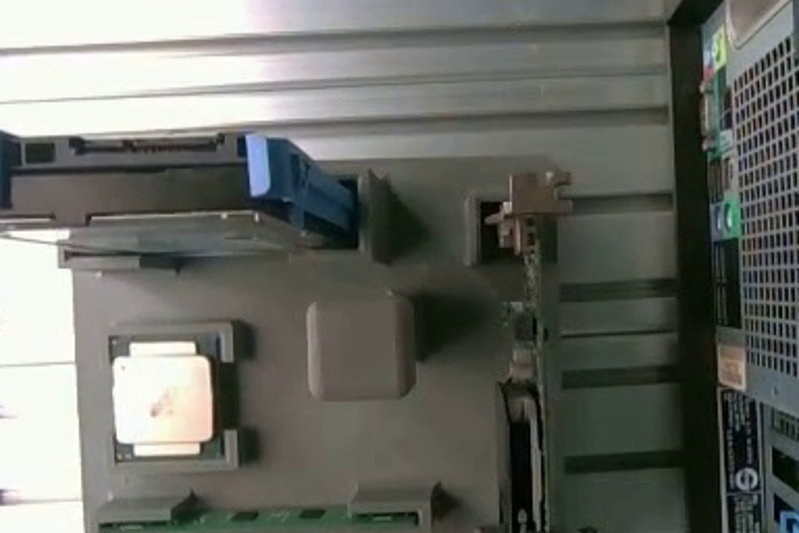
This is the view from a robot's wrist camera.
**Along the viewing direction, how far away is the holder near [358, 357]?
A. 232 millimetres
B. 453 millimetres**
A

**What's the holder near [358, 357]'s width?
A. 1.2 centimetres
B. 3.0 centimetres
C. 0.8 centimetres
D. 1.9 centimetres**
B

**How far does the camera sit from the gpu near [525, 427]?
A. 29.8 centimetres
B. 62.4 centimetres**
A

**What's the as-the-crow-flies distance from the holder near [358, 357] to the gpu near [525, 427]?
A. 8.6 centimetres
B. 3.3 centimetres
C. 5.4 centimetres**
A

